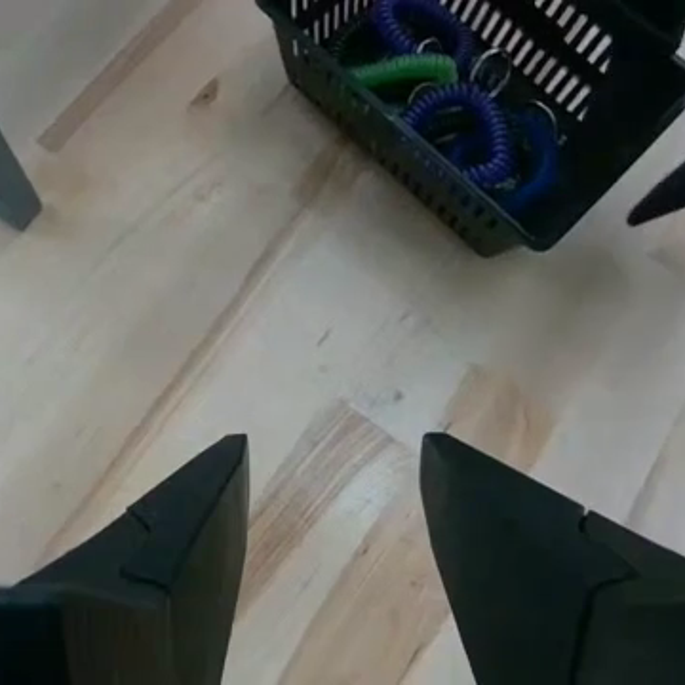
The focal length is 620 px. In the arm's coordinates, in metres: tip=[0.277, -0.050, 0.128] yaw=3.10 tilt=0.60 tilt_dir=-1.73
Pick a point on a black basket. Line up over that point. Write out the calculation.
Black basket: at (602, 67)
Where the gripper would land: (282, 482)
Gap right in the picture ≈ 0.140 m
Gap up in the picture ≈ 0.177 m
Picture right, in the arm's axes = (cos(yaw), sin(yaw)) = (cos(3.10), sin(3.10)) = (-0.999, 0.042)
Picture up, in the arm's axes = (-sin(yaw), cos(yaw)) = (-0.042, -0.999)
Move = gap right · picture right + gap up · picture up = 0.140 · (-0.999, 0.042) + 0.177 · (-0.042, -0.999) = (-0.147, -0.171) m
New position = tip + move = (0.277, -0.050) + (-0.147, -0.171) = (0.130, -0.221) m
Distance to move = √((-0.147)² + (-0.171)²) = 0.225 m
Lined up already (within 0.02 m)? 0.225 ≥ 0.02, so no
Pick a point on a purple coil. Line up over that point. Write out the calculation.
Purple coil: at (465, 96)
Where the gripper would land: (282, 482)
Gap right in the picture ≈ 0.078 m
Gap up in the picture ≈ 0.162 m
Picture right, in the arm's axes = (cos(yaw), sin(yaw)) = (cos(3.10), sin(3.10)) = (-0.999, 0.042)
Picture up, in the arm's axes = (-sin(yaw), cos(yaw)) = (-0.042, -0.999)
Move = gap right · picture right + gap up · picture up = 0.078 · (-0.999, 0.042) + 0.162 · (-0.042, -0.999) = (-0.085, -0.159) m
New position = tip + move = (0.277, -0.050) + (-0.085, -0.159) = (0.192, -0.209) m
Distance to move = √((-0.085)² + (-0.159)²) = 0.180 m
Lined up already (within 0.02 m)? 0.180 ≥ 0.02, so no
